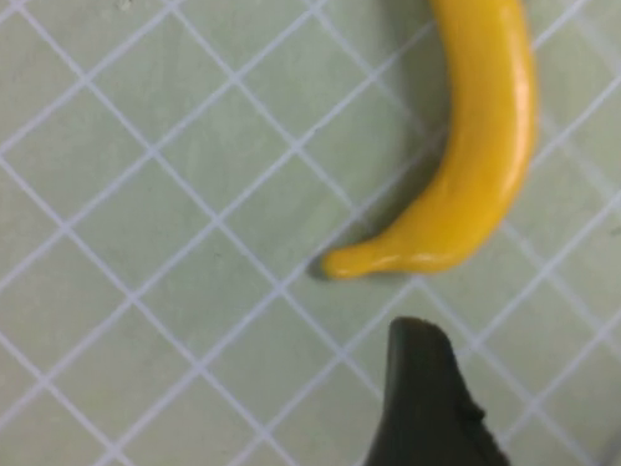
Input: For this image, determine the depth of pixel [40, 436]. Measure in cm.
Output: 30.6 cm
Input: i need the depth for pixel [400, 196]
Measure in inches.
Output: 13.3 in
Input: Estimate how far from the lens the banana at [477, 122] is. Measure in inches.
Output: 12.5 in
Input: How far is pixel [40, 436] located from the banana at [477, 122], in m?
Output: 0.220 m
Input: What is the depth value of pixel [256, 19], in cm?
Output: 32.8 cm
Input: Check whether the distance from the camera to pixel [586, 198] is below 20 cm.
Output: No
